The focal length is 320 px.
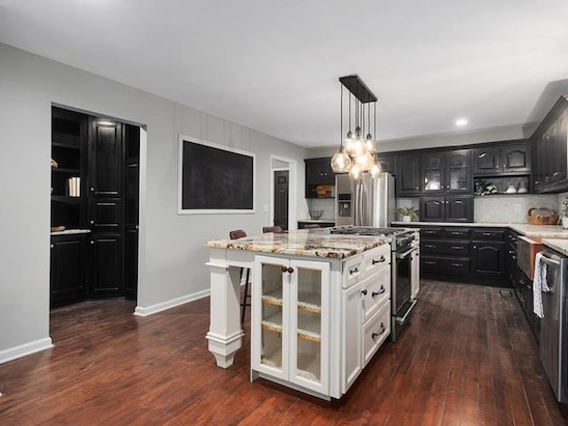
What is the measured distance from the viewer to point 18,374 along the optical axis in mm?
2270

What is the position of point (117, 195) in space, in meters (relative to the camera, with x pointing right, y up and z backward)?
(-2.16, 0.23, -4.21)

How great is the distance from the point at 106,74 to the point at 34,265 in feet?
6.08

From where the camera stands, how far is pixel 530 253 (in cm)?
286

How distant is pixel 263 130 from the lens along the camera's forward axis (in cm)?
529

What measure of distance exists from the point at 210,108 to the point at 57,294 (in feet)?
9.52

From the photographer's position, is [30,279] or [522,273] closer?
[30,279]

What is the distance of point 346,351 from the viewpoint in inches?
75.1

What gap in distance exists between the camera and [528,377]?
7.36 feet

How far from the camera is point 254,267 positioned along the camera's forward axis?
2.13 metres

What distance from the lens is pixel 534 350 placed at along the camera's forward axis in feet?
8.71

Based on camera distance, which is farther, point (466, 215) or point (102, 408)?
point (466, 215)

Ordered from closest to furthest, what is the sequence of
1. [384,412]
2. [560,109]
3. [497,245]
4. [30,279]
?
[384,412]
[30,279]
[560,109]
[497,245]

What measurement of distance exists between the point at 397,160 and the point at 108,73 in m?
4.75

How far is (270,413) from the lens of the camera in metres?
1.85

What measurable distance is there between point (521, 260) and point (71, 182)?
17.3 feet

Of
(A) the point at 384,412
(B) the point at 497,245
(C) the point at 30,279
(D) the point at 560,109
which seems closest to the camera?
(A) the point at 384,412

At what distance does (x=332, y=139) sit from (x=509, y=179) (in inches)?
118

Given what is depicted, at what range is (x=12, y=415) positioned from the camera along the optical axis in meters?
1.83

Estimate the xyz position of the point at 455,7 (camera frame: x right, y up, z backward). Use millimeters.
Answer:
(1086, 1300, -2052)

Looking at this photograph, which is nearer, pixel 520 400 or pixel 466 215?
pixel 520 400

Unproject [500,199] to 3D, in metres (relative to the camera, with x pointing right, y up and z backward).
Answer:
(3.58, 0.22, -5.37)

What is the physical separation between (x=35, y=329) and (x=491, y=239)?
18.6 ft
